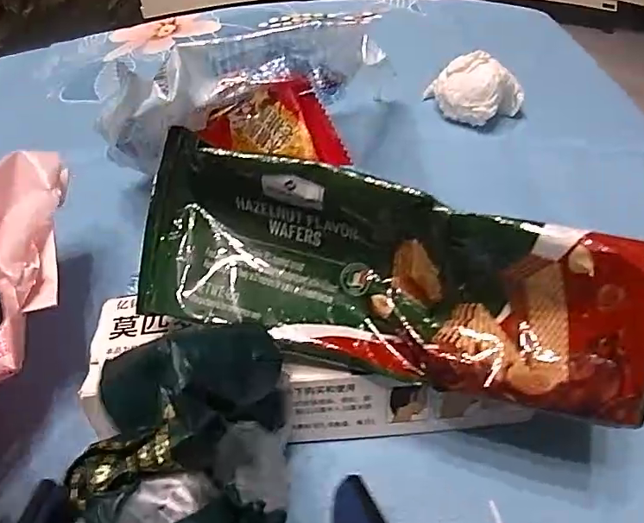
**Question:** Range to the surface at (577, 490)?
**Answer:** 131 mm

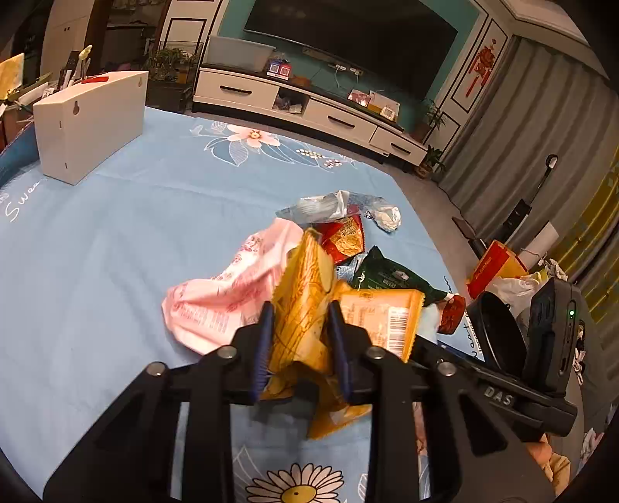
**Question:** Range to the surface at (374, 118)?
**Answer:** 1634 mm

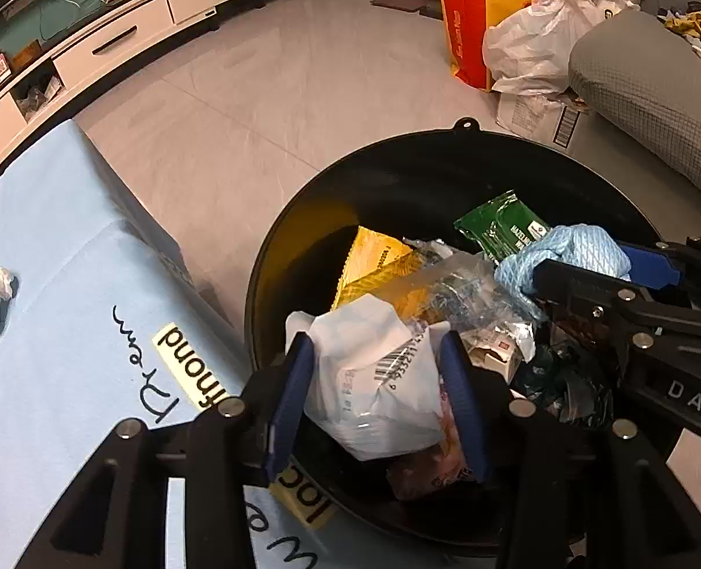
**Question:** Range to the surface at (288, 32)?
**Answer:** 1247 mm

